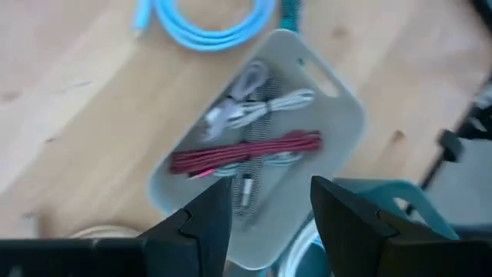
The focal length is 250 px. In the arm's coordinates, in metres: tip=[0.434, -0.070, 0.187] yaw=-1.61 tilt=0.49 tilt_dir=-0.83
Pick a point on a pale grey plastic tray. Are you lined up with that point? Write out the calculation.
Pale grey plastic tray: pixel (334, 115)
Going straight down, the gripper lands at: (204, 157)
Gap right in the image ≈ 0.149 m
Gap up in the image ≈ 0.047 m
Image right, in the arm's axes = (cos(yaw), sin(yaw)) = (cos(-1.61), sin(-1.61)) = (-0.039, -0.999)
Image up, in the arm's axes = (-sin(yaw), cos(yaw)) = (0.999, -0.039)
Move = gap right × image right + gap up × image up = 0.149 × (-0.039, -0.999) + 0.047 × (0.999, -0.039) = (0.041, -0.151) m
New position = tip + move = (0.434, -0.070) + (0.041, -0.151) = (0.475, -0.221) m
Distance to move = √(0.041² + (-0.151)²) = 0.156 m
Lined up (within 0.02 m)? 0.156 ≥ 0.02, so no
